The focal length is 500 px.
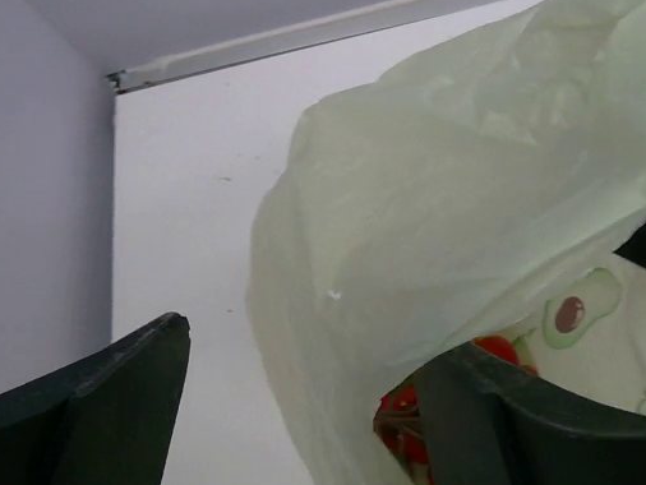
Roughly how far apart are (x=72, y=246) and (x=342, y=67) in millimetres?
332

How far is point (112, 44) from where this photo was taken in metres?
0.559

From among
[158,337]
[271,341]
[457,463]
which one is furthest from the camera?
[271,341]

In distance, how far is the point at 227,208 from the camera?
491 mm

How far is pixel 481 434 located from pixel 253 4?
0.530 m

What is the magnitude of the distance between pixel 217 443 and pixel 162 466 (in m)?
0.324

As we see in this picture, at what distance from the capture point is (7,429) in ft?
0.213

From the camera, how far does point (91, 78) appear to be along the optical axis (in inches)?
22.93

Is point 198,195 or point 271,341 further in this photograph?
point 198,195

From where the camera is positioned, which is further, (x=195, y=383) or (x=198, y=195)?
(x=198, y=195)

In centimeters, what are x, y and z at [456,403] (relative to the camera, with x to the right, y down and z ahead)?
(2.8, 3.4, 10.4)

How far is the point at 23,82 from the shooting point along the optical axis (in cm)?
48.3

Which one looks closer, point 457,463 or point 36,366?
point 457,463

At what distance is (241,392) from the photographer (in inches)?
17.07

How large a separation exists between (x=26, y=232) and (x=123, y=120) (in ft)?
0.558

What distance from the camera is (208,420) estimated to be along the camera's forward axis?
1.417ft

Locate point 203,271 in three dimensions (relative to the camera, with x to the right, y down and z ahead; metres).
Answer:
(-0.115, 0.028, 0.476)

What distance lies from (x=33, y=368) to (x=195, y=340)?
14.4 cm

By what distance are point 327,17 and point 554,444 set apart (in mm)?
553

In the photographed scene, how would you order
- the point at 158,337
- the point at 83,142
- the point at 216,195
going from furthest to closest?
the point at 83,142, the point at 216,195, the point at 158,337

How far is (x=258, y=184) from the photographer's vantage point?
493 millimetres

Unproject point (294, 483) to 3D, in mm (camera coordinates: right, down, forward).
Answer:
(-24, 198, 401)

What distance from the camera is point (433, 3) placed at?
51.8 cm
